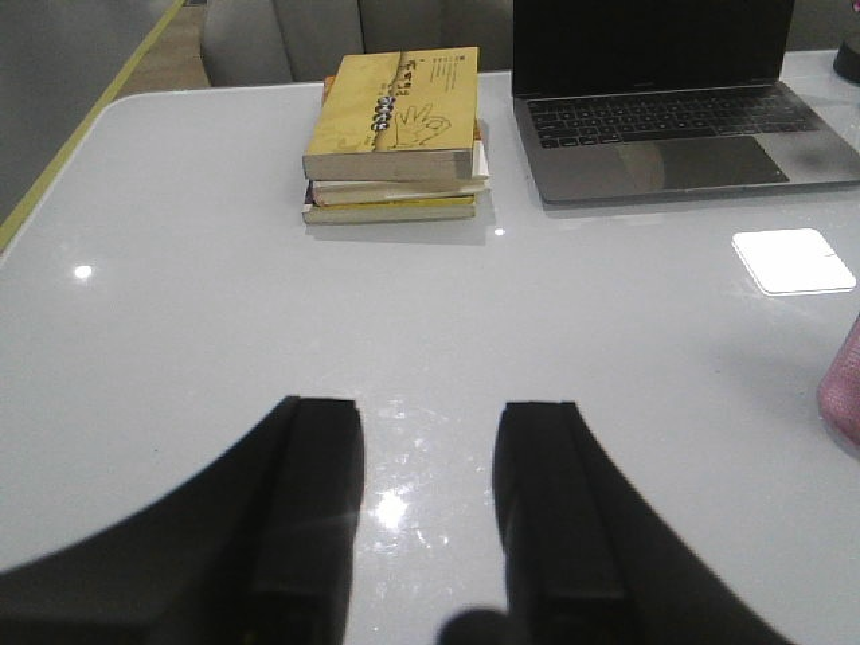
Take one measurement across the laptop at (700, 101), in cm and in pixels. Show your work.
Actual span ≈ 30.3 cm
Opposite edges: (513, 101), (802, 101)
Span in pixels = 802 - 513 = 289 px
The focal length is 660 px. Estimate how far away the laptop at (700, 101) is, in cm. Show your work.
Distance from the camera = focal length × actual span / span in pixels = 660 × 30.3 / 289 = 69.2 cm
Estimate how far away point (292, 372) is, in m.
0.461
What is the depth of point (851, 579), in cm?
33.9
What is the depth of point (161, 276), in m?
0.547
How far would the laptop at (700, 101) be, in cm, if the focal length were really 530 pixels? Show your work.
Distance from the camera = focal length × actual span / span in pixels = 530 × 30.3 / 289 = 55.6 cm
